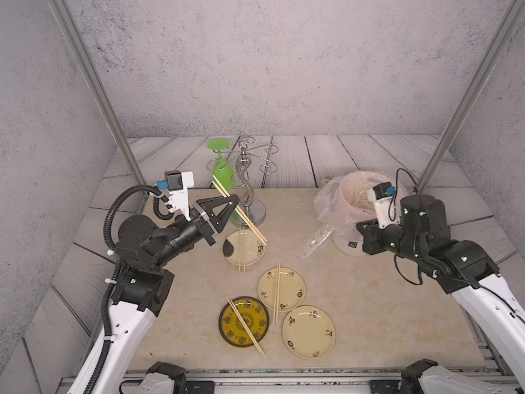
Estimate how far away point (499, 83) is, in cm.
84.4
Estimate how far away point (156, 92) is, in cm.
95.3
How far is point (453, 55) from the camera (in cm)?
86.8
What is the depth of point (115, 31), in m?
0.814
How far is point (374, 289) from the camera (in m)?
0.942
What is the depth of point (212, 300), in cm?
92.3
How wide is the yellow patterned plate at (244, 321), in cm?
15.2
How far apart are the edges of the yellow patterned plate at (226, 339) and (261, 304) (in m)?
0.144
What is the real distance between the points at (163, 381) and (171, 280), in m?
0.256
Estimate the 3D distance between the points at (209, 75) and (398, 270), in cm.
77.6
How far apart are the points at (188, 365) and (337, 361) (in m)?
0.417
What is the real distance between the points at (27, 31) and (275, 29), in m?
0.604
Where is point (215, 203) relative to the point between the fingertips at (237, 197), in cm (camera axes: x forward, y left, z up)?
-3.2, 3.9, -1.4
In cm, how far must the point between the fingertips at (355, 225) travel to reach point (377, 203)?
11.1
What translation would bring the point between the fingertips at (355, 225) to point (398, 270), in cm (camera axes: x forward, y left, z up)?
-10.9, -5.4, -8.6
